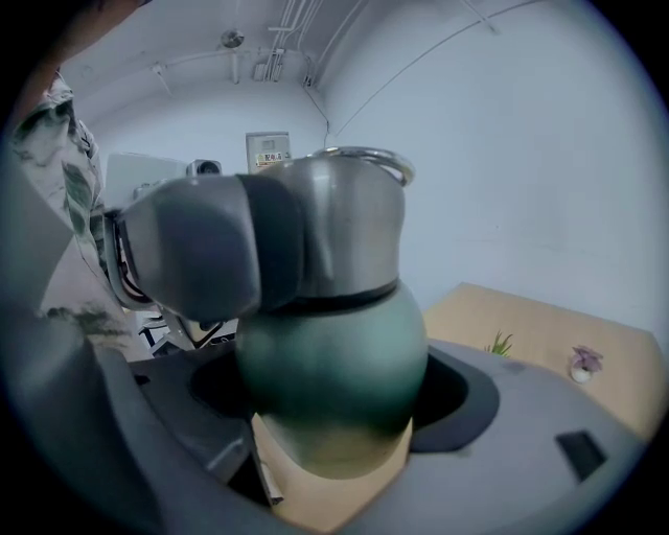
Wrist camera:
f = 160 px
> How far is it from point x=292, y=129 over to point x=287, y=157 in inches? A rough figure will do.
~15 in
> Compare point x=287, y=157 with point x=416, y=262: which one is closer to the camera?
point x=416, y=262
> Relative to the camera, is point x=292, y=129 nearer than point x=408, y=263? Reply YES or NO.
NO
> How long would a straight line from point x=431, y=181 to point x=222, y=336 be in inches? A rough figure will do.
~100 in
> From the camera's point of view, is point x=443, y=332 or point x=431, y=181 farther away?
point x=431, y=181
